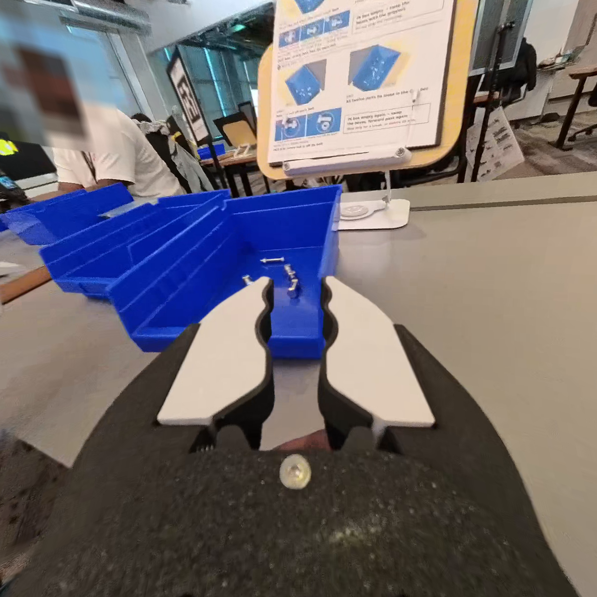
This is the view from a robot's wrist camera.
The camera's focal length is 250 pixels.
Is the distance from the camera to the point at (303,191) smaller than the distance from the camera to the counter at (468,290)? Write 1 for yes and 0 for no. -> 0
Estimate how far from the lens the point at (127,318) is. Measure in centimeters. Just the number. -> 25.6
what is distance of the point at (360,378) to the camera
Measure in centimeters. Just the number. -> 7.3
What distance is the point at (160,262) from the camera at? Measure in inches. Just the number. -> 11.8
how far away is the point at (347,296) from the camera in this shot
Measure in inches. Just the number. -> 4.3
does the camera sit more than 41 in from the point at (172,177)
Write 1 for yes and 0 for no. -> 1
